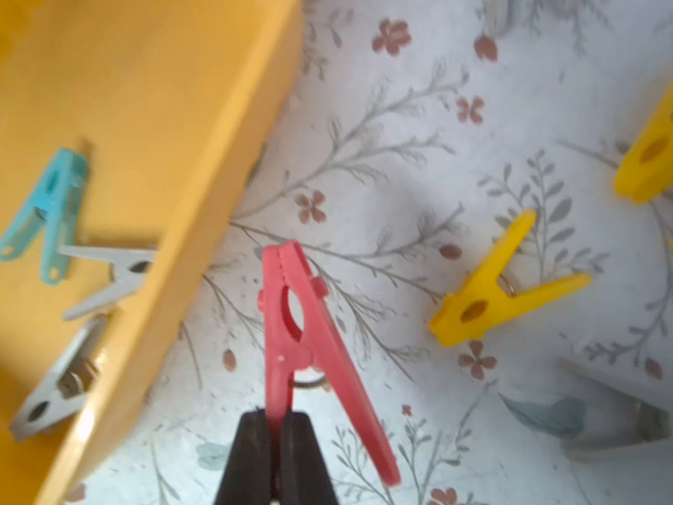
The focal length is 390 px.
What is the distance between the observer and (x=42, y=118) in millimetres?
168

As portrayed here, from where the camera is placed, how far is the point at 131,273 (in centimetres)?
15.4

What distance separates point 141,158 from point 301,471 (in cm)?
14.6

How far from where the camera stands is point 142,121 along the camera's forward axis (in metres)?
0.17

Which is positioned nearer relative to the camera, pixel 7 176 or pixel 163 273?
pixel 163 273

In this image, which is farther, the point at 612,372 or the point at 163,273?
the point at 612,372

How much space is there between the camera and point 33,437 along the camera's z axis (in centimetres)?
15.1

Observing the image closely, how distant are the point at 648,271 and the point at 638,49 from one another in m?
0.08

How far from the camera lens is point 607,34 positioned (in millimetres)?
173

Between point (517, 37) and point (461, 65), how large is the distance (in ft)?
0.08

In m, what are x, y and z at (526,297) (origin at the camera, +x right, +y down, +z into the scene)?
(0.065, 0.014, 0.153)

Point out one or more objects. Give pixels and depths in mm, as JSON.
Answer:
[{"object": "red clothespin", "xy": [294, 338], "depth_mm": 98}, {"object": "worktop", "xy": [416, 142], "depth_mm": 170}, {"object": "storage box", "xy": [112, 53], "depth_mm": 171}]

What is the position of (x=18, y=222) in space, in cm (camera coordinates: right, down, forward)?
(-14.0, -1.2, 15.3)

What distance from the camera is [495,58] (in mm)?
172

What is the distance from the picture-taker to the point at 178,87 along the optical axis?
0.17 metres

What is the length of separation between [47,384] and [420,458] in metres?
0.15

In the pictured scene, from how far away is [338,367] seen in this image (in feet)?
0.32
